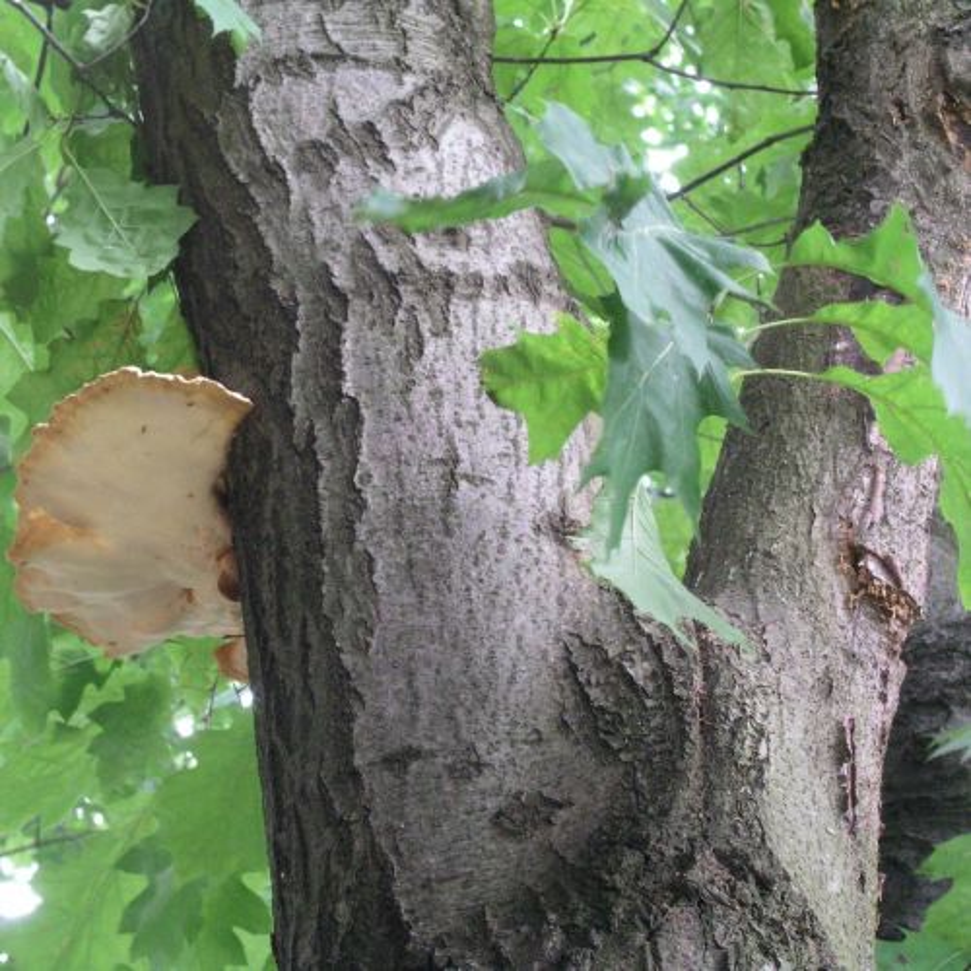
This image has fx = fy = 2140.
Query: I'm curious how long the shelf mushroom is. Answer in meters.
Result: 0.20 m.
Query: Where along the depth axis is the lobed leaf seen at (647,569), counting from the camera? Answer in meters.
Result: 1.35 m.
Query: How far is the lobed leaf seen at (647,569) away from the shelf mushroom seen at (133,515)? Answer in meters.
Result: 0.40 m.
